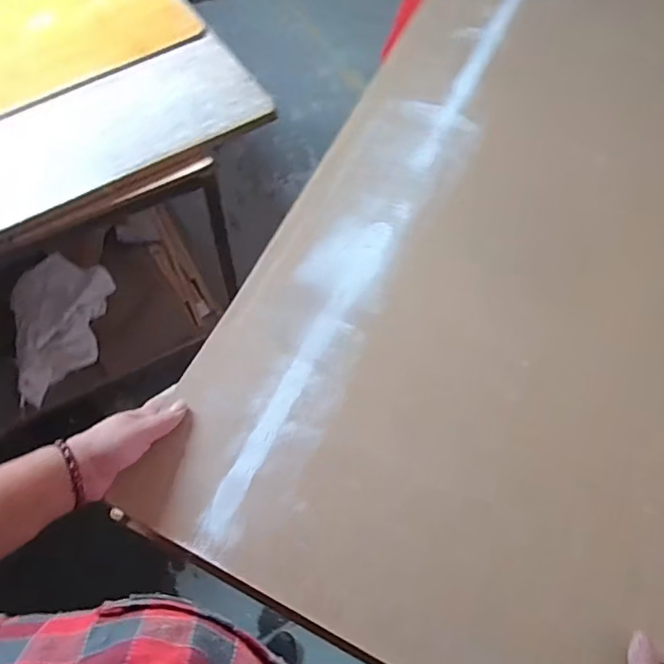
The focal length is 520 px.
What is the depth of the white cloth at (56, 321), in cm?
127.6
